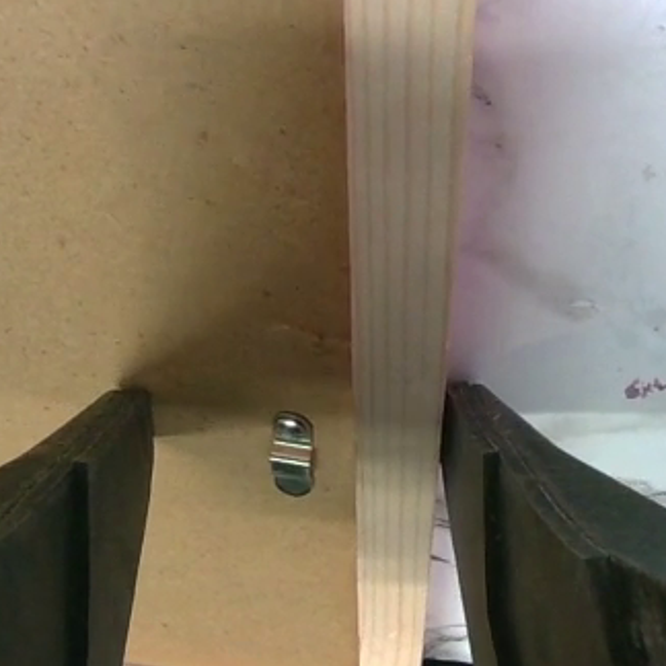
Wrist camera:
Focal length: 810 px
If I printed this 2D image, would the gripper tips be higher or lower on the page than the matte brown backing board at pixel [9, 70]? lower
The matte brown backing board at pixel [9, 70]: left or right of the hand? left
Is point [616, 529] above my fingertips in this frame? no
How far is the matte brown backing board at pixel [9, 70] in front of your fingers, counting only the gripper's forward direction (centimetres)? about 2 cm
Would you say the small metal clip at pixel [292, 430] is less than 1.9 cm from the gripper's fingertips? yes
